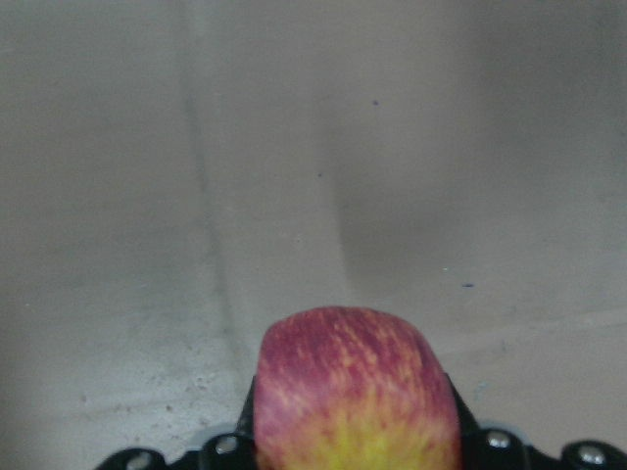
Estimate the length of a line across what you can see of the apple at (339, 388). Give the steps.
Real size ≈ 5.5 cm
Edge pixels: (255, 388), (450, 388)
Size in pixels = 450 - 255 = 195 px
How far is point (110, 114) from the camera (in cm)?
24.2
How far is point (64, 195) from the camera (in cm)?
24.5
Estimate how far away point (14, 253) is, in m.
0.25
